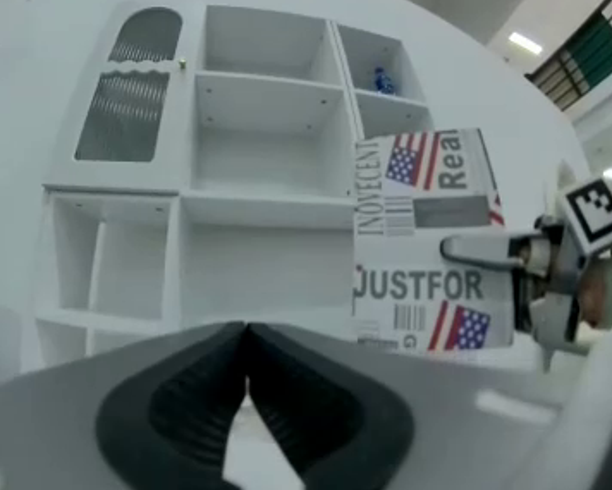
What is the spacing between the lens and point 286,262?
2.557ft

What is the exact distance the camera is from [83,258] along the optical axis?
50.7cm

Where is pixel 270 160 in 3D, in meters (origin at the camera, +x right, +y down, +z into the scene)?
(-0.105, -0.264, 0.781)

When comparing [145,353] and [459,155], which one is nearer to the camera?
[145,353]

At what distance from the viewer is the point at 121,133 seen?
0.421 meters

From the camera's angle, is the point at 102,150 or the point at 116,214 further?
the point at 116,214

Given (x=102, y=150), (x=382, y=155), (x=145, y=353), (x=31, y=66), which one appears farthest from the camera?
(x=31, y=66)

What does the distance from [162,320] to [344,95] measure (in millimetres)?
696

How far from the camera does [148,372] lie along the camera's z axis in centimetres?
6.4

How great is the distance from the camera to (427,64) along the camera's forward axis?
1.192m

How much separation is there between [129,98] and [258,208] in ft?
1.327

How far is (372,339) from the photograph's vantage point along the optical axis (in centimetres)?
28.6

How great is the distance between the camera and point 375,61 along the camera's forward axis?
0.867m

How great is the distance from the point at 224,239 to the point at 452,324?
609 mm

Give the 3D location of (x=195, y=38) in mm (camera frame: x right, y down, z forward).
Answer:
(-269, -543, 502)

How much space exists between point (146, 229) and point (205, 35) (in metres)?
0.661

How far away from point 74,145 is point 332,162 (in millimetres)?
666

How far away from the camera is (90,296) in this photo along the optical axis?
0.549m

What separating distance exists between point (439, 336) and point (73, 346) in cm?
73.1

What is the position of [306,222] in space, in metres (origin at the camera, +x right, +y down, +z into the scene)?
(0.003, -0.061, 0.730)

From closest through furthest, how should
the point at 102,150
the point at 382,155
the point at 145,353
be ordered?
the point at 145,353 < the point at 382,155 < the point at 102,150

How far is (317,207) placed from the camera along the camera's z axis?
58.5 cm

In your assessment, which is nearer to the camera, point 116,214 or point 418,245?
point 418,245
